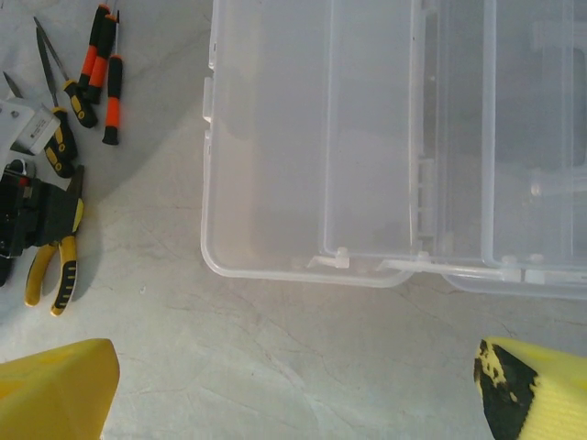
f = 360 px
The left/right displacement of the case at x=302, y=138 relative to the tool tip is 0.9 cm right.
In the pointing direction, the distance still to close between the jaws and the case at x=302, y=138 is 25.3 cm.
